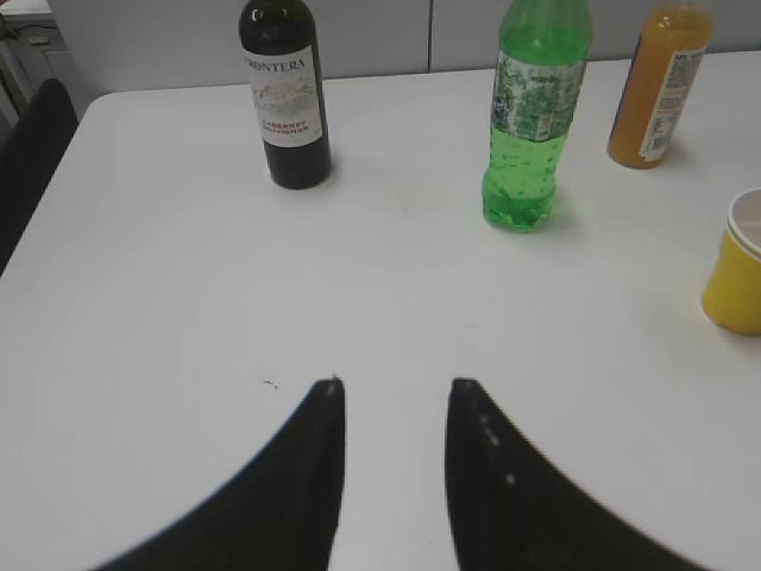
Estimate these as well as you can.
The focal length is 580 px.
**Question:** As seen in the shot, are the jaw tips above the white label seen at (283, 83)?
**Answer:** no

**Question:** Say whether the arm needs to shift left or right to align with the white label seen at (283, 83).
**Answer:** left

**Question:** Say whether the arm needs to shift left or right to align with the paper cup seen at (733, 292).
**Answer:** right

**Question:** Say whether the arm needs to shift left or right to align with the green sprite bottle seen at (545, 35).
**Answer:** right

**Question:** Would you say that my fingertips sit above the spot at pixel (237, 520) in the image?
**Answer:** yes

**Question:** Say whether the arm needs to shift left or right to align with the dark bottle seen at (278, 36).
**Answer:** left

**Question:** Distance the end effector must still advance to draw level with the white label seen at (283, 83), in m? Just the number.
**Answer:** 0.398

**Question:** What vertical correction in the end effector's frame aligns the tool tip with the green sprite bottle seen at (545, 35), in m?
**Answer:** 0.081 up

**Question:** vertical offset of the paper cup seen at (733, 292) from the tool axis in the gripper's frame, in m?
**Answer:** 0.085 down

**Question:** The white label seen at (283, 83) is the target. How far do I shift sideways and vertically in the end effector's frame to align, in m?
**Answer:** 0.086 left / 0.047 up

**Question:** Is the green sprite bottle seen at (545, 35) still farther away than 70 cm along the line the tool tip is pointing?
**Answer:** no

